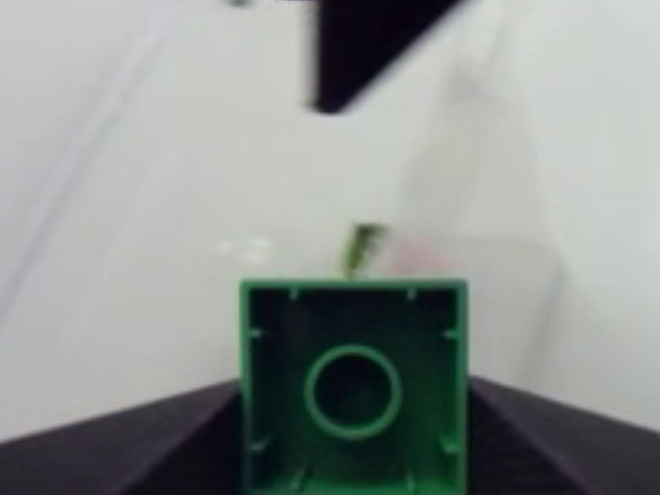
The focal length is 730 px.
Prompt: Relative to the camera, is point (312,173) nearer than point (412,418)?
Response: no

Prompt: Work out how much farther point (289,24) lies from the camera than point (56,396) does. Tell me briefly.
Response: Approximately 0.105 metres.

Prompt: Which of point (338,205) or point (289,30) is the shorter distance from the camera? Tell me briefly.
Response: point (338,205)

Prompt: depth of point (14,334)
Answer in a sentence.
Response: I'd say 0.583 metres.

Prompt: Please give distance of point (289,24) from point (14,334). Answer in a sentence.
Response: It's about 0.359 metres.

